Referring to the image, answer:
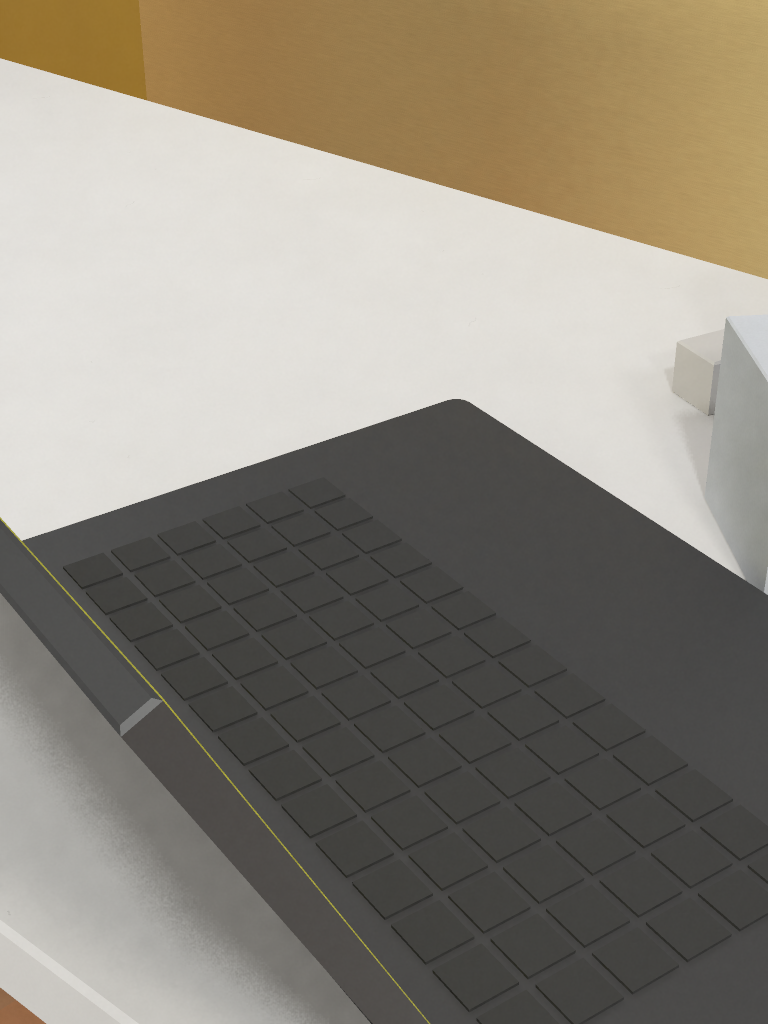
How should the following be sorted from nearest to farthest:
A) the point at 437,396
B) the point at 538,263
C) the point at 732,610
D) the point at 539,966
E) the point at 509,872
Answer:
the point at 539,966 < the point at 509,872 < the point at 732,610 < the point at 437,396 < the point at 538,263

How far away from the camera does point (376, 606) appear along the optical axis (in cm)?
55.5

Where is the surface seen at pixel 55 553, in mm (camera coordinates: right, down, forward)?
(-120, 15, 586)

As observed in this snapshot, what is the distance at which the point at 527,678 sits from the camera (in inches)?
20.51

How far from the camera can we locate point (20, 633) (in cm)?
56.5

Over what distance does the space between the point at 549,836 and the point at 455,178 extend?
0.99m

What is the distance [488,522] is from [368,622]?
0.259 ft

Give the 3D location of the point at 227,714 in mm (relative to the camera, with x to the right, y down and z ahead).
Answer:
(-49, 64, 506)

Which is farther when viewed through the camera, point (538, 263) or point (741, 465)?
point (538, 263)

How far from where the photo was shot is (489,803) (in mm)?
471

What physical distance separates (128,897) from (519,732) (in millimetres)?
129

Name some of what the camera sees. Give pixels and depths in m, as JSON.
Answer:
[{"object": "laptop", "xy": [443, 719], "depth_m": 0.503}]

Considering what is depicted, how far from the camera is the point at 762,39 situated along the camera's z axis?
113.8 cm

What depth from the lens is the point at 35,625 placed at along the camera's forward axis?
0.836 ft

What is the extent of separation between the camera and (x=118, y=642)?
540 mm

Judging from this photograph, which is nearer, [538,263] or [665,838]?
[665,838]

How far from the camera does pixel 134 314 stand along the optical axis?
0.79 metres

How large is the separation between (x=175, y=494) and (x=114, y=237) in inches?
11.69
